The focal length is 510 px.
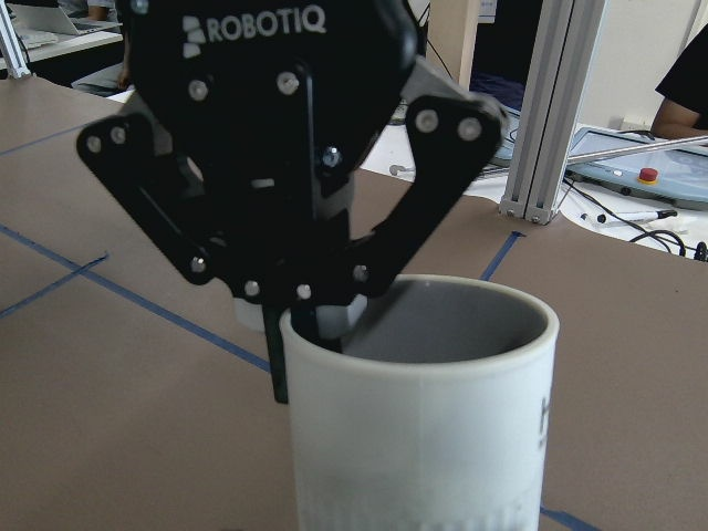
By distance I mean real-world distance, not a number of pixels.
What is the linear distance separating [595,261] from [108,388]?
0.532m

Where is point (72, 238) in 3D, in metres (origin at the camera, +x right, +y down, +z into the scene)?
(-0.353, -0.032, 0.637)

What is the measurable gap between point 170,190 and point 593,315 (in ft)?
1.562

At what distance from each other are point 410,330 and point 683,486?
0.303 meters

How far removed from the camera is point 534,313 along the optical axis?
0.565ft

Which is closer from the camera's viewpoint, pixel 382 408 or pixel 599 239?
pixel 382 408

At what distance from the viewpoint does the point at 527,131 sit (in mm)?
604

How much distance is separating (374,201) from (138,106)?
566 mm

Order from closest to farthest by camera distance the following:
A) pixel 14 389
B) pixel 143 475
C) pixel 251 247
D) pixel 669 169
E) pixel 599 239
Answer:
pixel 251 247, pixel 143 475, pixel 14 389, pixel 599 239, pixel 669 169

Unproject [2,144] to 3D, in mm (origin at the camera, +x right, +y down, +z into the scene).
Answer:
(-608, -206, 878)

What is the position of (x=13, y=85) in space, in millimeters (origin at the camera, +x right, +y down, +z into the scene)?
(-768, -401, 1145)

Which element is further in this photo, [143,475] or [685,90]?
[685,90]

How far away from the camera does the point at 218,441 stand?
40.0 centimetres

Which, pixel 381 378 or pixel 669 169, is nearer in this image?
pixel 381 378

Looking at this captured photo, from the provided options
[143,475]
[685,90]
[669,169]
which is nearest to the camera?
[143,475]

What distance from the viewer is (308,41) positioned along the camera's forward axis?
0.136 meters

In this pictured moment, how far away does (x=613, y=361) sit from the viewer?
0.474 metres

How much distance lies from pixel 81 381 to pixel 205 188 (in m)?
0.372

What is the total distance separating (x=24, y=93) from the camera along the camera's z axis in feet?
3.613

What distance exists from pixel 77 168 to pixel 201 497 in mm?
628

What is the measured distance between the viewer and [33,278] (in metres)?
0.571

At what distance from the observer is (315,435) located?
0.156 metres

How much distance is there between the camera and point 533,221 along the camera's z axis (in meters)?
0.661
